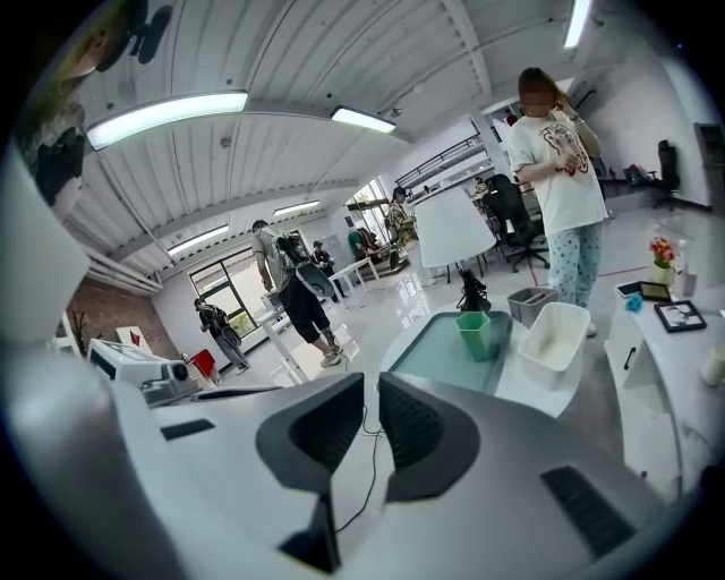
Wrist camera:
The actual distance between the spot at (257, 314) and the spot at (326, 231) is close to 2.94 m.
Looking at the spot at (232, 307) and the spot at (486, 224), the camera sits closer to the spot at (486, 224).
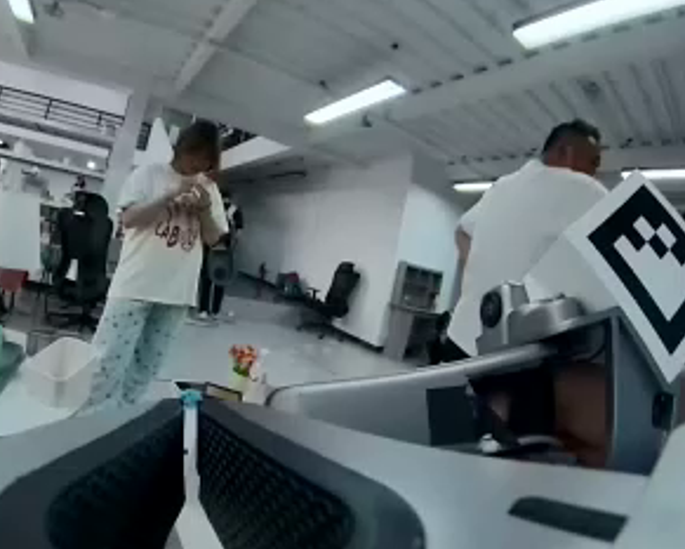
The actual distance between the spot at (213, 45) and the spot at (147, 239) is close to 2.42 m.
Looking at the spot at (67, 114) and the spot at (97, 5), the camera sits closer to the spot at (97, 5).
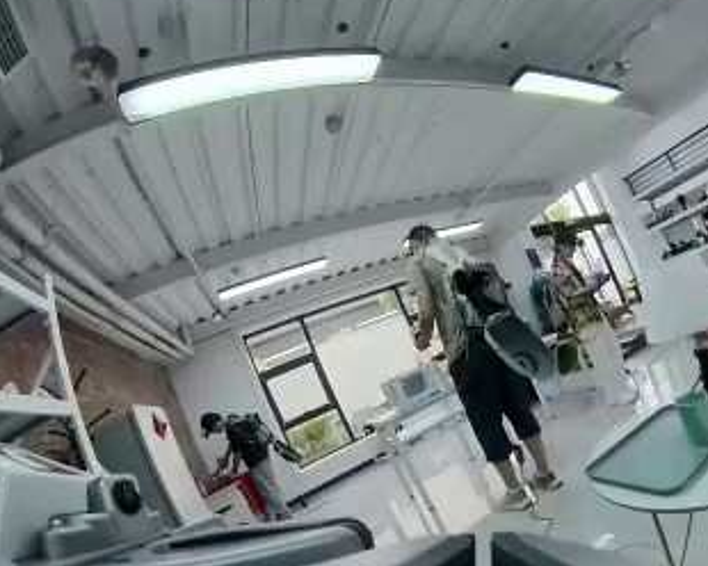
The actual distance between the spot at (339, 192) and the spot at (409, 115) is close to 1.07 m.
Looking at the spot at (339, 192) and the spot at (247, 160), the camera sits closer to the spot at (247, 160).
